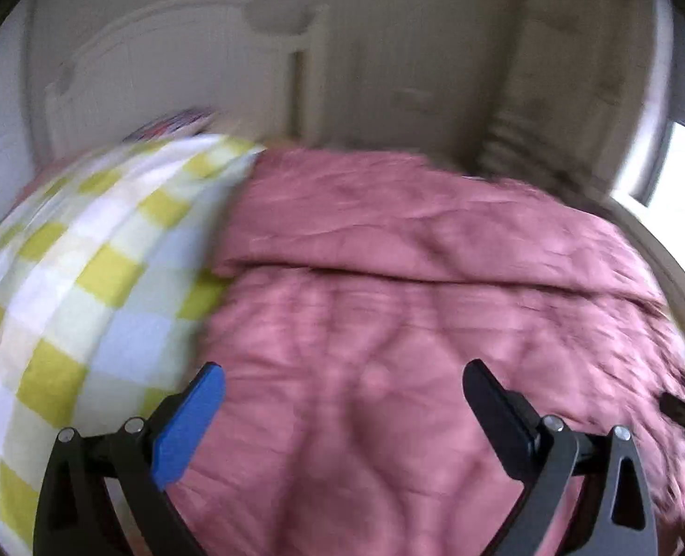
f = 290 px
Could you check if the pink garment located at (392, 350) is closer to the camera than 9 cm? no
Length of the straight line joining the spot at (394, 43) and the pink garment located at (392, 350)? about 110.8 cm
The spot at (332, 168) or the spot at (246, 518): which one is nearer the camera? the spot at (246, 518)
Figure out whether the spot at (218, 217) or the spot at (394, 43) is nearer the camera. the spot at (218, 217)
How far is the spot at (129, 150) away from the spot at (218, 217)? about 24.7 cm
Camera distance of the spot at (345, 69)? about 85.8 cm
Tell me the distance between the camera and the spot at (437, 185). about 27.0 cm
